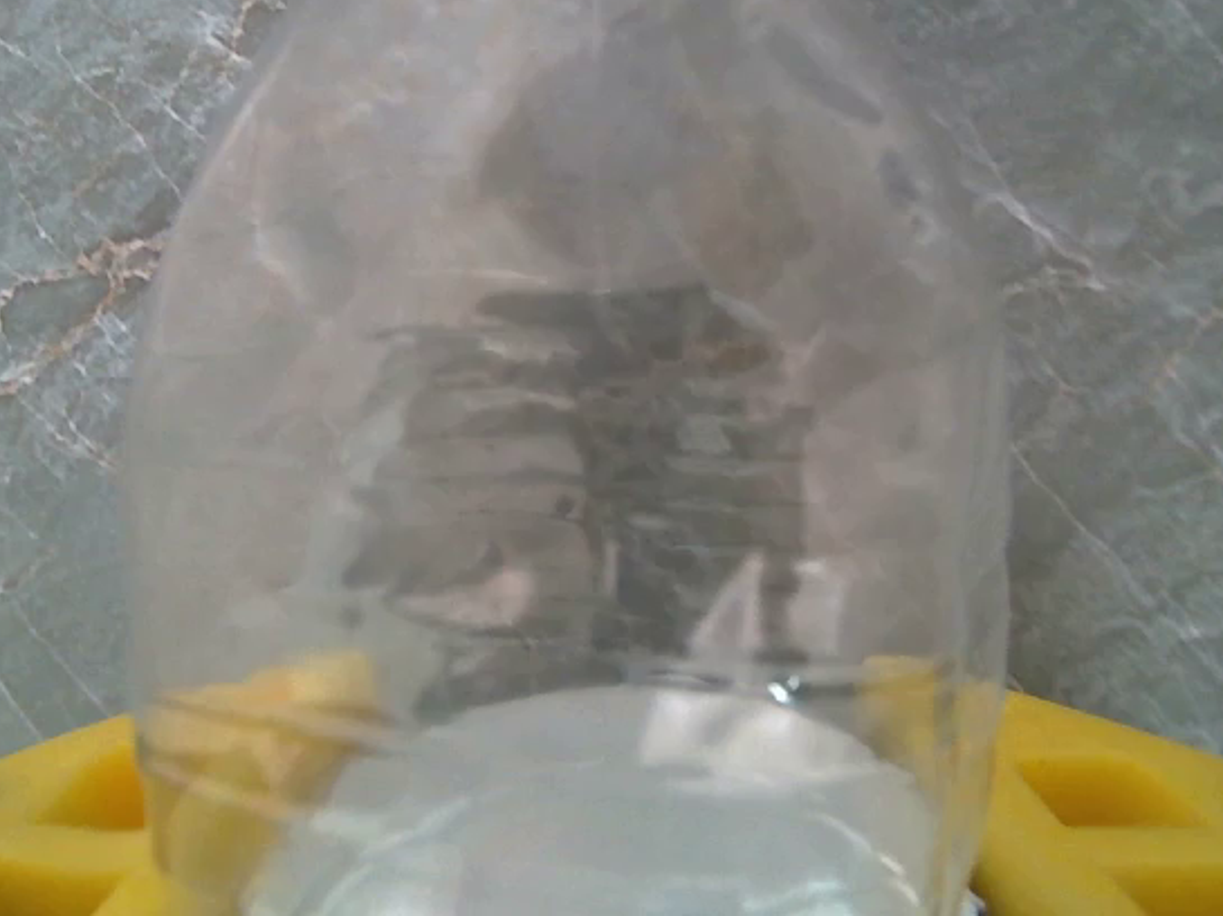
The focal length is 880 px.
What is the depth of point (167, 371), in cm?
10.7
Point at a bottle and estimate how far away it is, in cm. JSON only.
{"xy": [568, 454], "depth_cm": 10.1}
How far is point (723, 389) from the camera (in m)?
0.097
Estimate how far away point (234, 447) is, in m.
0.106
